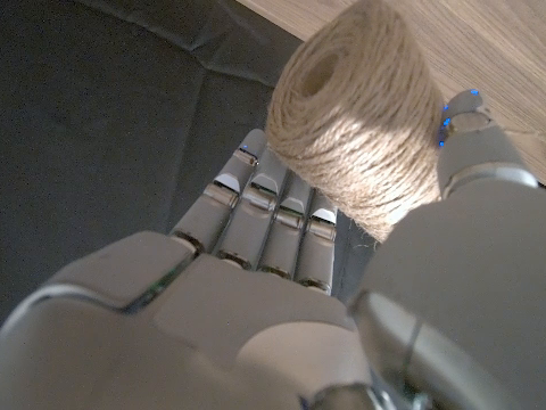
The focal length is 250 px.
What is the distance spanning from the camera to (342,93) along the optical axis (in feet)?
0.284

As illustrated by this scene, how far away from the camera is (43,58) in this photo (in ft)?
1.224

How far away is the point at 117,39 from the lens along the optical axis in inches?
15.15

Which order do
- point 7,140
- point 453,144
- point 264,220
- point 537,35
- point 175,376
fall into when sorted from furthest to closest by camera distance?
1. point 7,140
2. point 537,35
3. point 264,220
4. point 453,144
5. point 175,376

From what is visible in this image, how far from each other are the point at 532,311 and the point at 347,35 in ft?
0.292

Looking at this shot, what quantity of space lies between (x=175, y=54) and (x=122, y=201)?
217 mm

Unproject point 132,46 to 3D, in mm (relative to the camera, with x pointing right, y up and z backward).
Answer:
(-202, 212, -388)

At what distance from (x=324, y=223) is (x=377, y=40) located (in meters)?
0.069

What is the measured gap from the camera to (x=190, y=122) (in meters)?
0.400

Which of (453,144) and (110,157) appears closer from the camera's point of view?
(453,144)

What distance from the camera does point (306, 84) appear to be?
99 mm

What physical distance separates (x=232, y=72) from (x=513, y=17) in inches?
13.92

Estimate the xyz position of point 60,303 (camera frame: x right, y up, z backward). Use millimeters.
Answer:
(-43, -19, -54)

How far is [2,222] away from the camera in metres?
0.372

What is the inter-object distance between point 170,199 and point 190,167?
54 mm

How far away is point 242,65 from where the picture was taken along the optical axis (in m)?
0.409

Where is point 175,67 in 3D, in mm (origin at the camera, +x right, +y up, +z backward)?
(-144, 189, -396)

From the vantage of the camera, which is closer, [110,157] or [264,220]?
[264,220]

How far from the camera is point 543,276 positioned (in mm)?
40

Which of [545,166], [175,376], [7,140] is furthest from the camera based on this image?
[545,166]

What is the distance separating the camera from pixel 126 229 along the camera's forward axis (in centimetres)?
39.0

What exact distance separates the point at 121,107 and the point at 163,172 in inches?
4.00

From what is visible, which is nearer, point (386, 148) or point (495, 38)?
point (386, 148)
